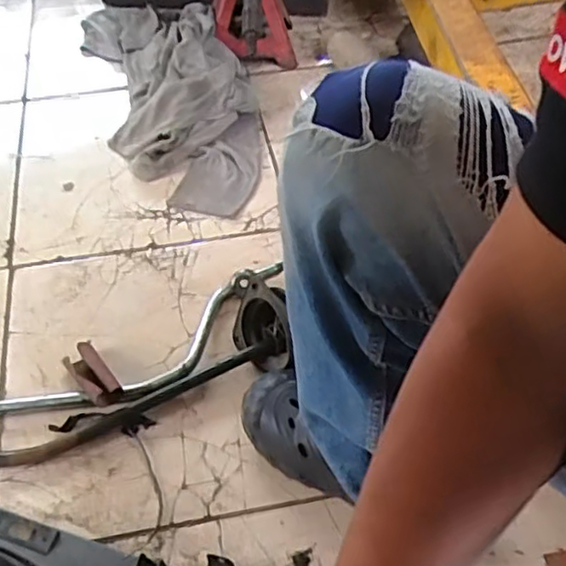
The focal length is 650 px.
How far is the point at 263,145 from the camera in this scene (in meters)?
1.060

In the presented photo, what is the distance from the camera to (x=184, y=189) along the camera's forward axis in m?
0.981

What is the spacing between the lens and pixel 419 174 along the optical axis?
37.6 cm

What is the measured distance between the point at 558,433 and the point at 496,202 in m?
0.133

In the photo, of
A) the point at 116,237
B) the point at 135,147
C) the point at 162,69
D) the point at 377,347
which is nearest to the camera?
the point at 377,347

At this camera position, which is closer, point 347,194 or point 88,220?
point 347,194

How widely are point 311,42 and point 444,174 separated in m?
0.946

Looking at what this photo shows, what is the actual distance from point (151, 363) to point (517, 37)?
90.3cm

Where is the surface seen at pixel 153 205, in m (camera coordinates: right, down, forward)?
(-0.194, -0.116, 0.971)

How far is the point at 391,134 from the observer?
1.216ft

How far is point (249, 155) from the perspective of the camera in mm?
1032

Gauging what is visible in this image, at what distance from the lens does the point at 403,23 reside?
1233mm

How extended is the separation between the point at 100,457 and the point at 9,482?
97 millimetres

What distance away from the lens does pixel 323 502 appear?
0.687 meters

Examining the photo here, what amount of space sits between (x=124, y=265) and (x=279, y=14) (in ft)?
1.847

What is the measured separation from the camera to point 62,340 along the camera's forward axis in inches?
31.48

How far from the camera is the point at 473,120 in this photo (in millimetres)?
381

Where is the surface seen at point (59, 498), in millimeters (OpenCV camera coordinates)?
(-236, 227, 678)

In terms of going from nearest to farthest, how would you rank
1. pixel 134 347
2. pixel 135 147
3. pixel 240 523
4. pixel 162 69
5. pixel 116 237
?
pixel 240 523 < pixel 134 347 < pixel 116 237 < pixel 135 147 < pixel 162 69

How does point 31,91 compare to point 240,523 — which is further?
point 31,91

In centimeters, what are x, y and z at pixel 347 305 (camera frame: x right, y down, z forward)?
(4.2, 1.4, 42.5)

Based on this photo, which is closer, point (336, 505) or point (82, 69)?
point (336, 505)

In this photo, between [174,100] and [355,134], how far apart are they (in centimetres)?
70.3
